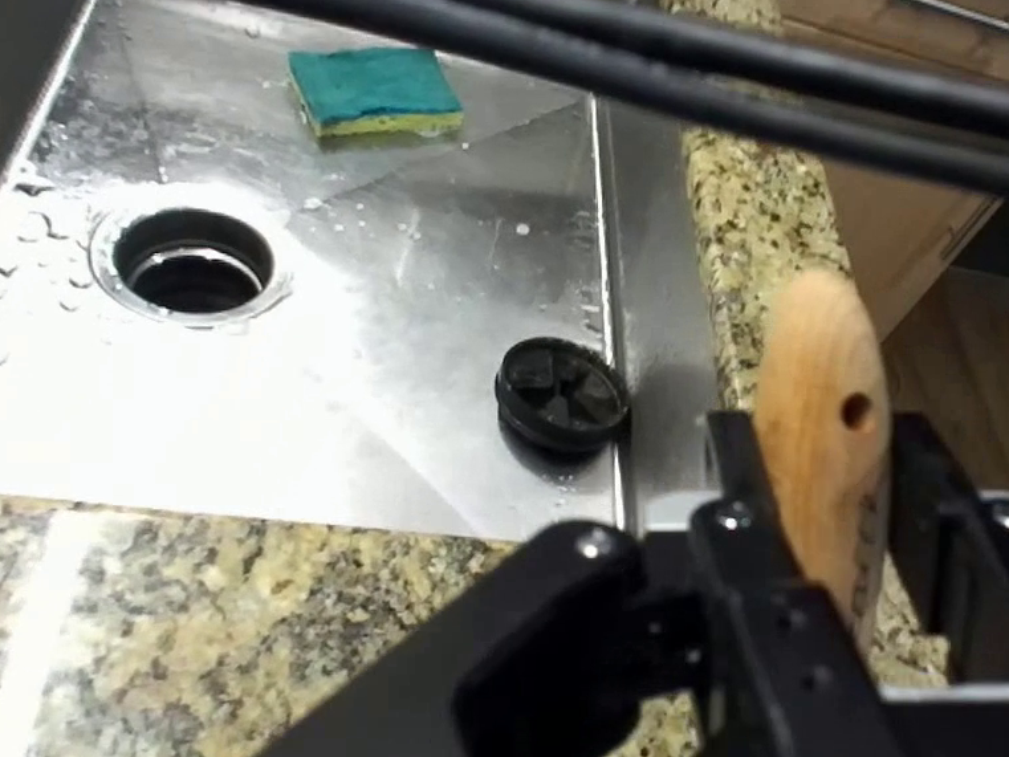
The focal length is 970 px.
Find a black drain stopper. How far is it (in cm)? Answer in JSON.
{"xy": [564, 403], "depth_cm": 60.1}
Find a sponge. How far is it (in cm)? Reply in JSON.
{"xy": [374, 88], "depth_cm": 71.4}
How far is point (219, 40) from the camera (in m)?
0.715
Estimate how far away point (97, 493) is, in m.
0.498
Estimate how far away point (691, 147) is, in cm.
58.6
